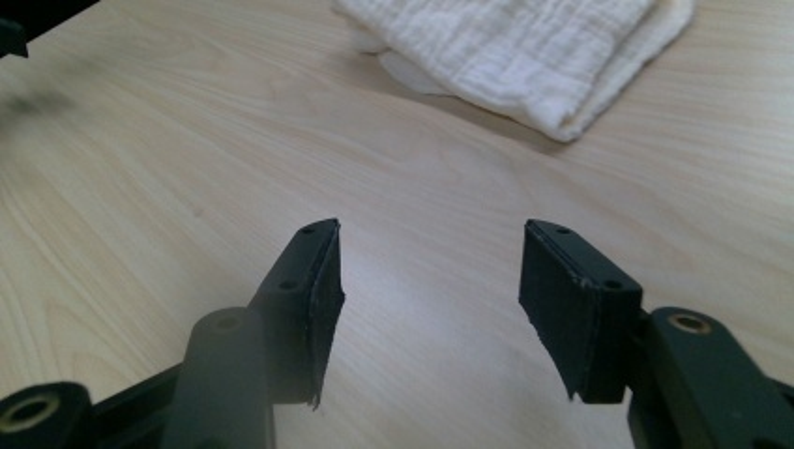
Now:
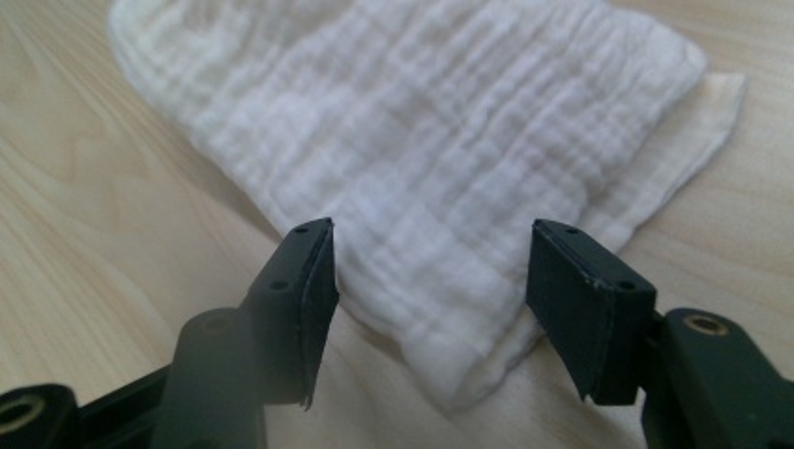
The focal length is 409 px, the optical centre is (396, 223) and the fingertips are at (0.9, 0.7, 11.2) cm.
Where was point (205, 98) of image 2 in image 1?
[395, 14]
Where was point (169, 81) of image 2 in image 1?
[377, 5]
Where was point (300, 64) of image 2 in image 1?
out of view
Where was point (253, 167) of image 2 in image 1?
[425, 46]
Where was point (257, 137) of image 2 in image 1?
[426, 31]
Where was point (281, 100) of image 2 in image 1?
[437, 13]
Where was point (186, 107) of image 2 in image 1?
[385, 19]
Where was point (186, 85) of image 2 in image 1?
[386, 7]
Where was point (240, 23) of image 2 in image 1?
out of view
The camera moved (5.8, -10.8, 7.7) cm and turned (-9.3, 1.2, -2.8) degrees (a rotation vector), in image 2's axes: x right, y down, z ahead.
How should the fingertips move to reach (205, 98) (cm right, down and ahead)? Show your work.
Same point in image 1: (395, 14)
Lens distortion: small
Corrected for the turn = (395, 14) rotated by (9.3, -1.2, 2.8) degrees = (399, -78)
Shift in x = 399 - 205 = 194 px
Pixels from centre = 399 - 396 = 3 px
Depth = (focal length × move right - pixels from centre × move ahead) / shift = (409 × 5.8 - 3 × 7.7) / 194 = (2372.2 - 23.1) / 194 = 2349.1 / 194 = 12.1 cm
Right of the camera = (x - centre x) × depth / focal length = (205 - 396) × 12.1 / 409 = -5.7 cm
Down from the camera = (y - centre y) × depth / focal length = (98 - 223) × 12.1 / 409 = -3.7 cm
Offset = (right, down, depth) - fingertips = (-5.7, -3.7, 12.1) - (0.9, 0.7, 11.2) = (-6.6, -4.4, 0.9) cm
Would the fingertips close on that exact spot? no
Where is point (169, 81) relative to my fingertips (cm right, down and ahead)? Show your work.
Same point in image 1: (377, 5)
Lens distortion: small
Corrected for the turn = (377, 5) rotated by (9.3, -1.2, 2.8) degrees = (379, -90)
Shift in x = 379 - 169 = 210 px
Pixels from centre = 379 - 396 = -17 px
Depth = (focal length × move right - pixels from centre × move ahead) / shift = (409 × 5.8 - (-17) × 7.7) / 210 = (2372.2 - (-130.9)) / 210 = 2503.1 / 210 = 11.9 cm
Right of the camera = (x - centre x) × depth / focal length = (169 - 396) × 11.9 / 409 = -6.6 cm
Down from the camera = (y - centre y) × depth / focal length = (81 - 223) × 11.9 / 409 = -4.1 cm
Offset = (right, down, depth) - fingertips = (-6.6, -4.1, 11.9) - (0.9, 0.7, 11.2) = (-7.5, -4.8, 0.7) cm
Would the fingertips close on that exact spot? no
